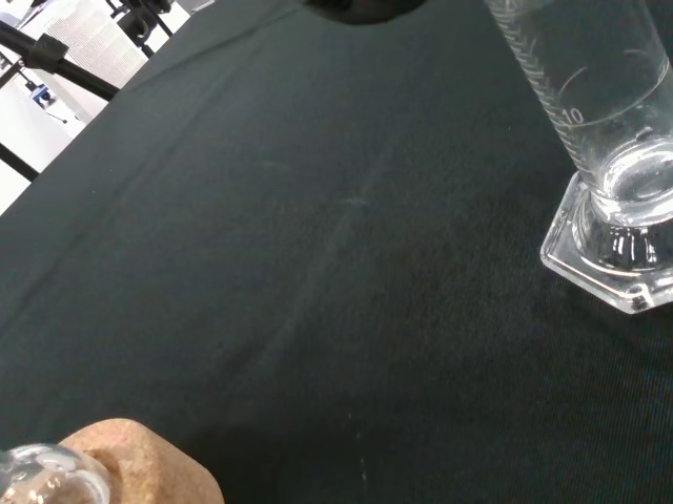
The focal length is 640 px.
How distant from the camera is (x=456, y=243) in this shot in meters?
0.216

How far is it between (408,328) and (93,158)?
1.499 feet

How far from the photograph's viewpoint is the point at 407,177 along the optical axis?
10.29 inches

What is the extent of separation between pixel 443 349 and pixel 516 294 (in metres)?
0.026

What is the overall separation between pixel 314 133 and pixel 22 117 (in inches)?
150.50

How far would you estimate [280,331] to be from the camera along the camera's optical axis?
238 millimetres

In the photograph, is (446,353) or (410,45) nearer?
(446,353)

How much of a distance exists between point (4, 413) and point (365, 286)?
209mm

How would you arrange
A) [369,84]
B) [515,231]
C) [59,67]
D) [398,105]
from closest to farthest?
[515,231], [398,105], [369,84], [59,67]

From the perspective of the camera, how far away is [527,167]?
223 millimetres

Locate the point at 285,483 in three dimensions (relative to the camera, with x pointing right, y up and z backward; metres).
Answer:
(-0.016, -0.067, -0.186)

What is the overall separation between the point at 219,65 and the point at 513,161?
383 millimetres

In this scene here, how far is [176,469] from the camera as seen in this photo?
181mm

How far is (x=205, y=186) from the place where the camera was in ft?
1.244

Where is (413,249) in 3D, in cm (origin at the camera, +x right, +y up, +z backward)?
(2.6, 0.1, -22.7)

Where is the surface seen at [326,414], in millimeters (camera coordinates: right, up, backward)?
(-4, -49, -196)

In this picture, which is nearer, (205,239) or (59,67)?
(205,239)

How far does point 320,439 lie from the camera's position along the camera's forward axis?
0.190 m

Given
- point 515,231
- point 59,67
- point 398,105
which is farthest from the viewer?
point 59,67

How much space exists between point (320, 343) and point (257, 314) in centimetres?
4.4

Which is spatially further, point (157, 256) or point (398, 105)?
point (157, 256)

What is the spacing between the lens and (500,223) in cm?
21.1

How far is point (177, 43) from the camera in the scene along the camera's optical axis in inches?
28.19
